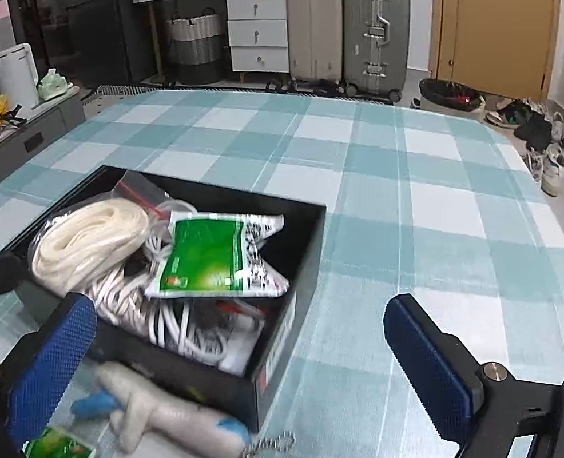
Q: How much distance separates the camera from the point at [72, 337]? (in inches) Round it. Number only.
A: 3
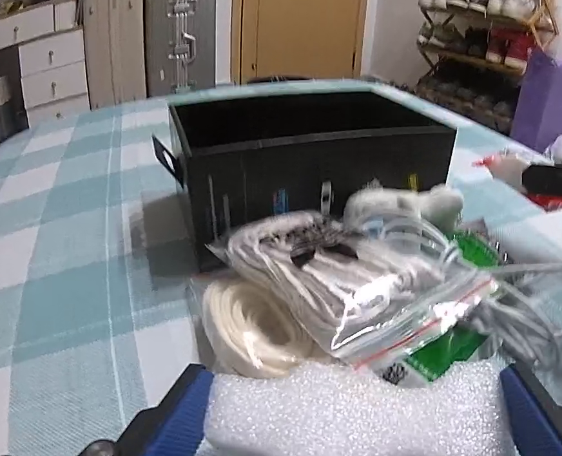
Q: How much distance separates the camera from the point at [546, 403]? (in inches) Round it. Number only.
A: 3
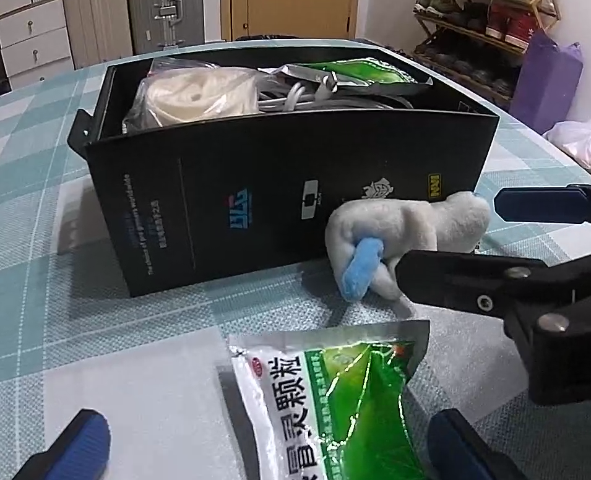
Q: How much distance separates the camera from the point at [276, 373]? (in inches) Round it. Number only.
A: 4
